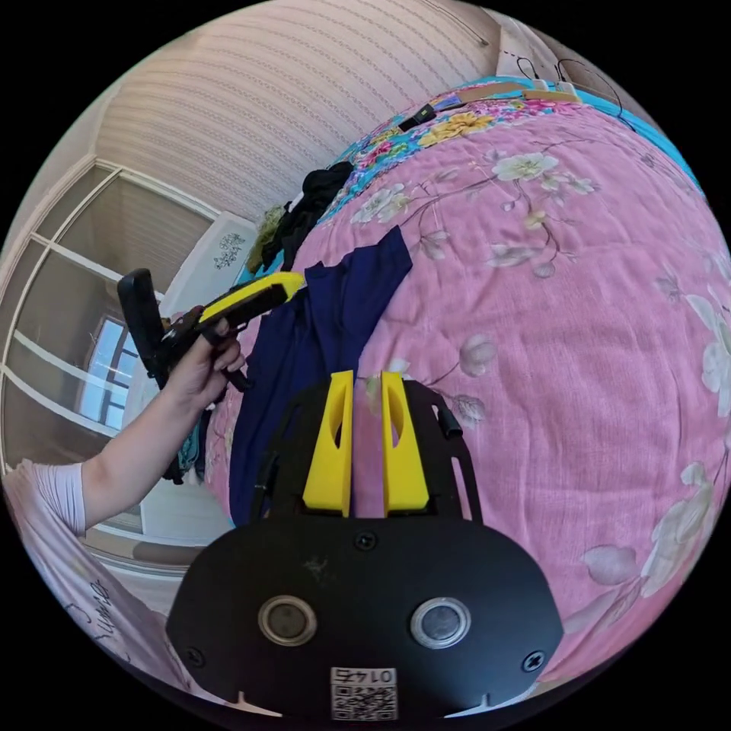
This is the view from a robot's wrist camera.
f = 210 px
Tell me if point (317,313) is beyond 18 cm from the camera. Yes
How far is it from point (180,299) over to point (225,461) (cm)? Round it. Number only. 130
How much further from the lens than point (534,263) is point (225,461) (cm)? Round it. Number only. 35
From the camera, how far is point (180,299) (cm)? Round it. Number only. 108
